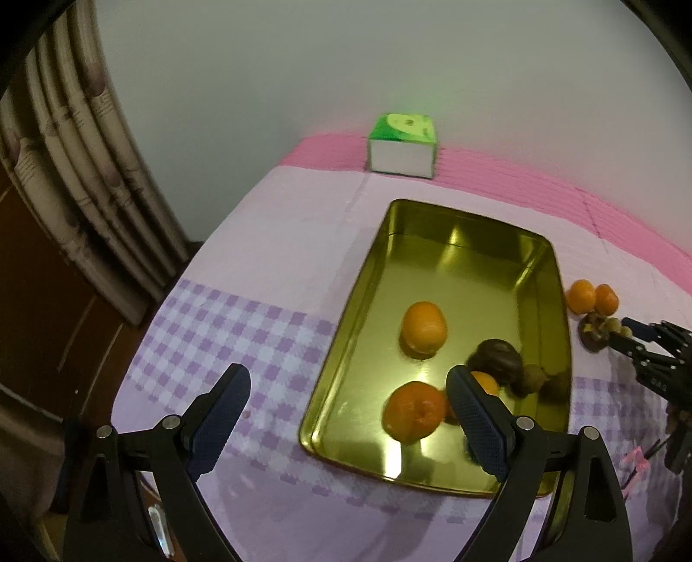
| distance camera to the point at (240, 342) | 222 millimeters |
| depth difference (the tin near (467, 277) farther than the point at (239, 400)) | 153 millimeters |
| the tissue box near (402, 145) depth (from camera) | 320 millimeters |
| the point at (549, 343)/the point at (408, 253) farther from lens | the point at (408, 253) |
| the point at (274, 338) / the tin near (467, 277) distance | 193 millimeters |
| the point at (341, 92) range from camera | 384 millimeters |
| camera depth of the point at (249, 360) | 212 millimeters |
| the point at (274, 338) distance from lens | 222 millimeters |
